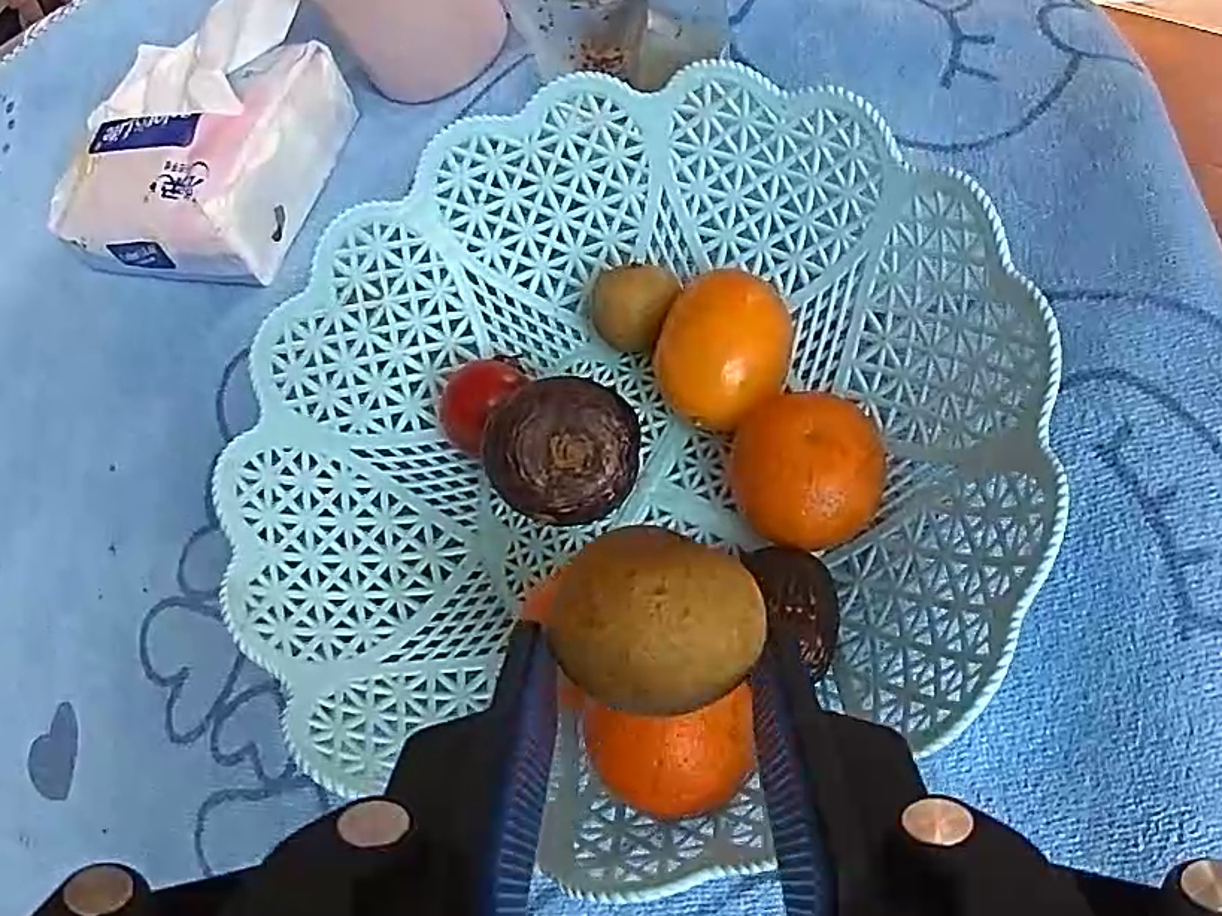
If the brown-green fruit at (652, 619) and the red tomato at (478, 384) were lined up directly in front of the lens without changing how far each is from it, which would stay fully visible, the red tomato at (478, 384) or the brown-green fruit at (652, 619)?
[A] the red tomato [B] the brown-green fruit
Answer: [B]
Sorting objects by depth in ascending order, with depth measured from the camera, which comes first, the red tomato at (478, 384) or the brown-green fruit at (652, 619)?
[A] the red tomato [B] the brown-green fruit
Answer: [B]
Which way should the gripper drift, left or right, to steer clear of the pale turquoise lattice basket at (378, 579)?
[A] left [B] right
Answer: [B]
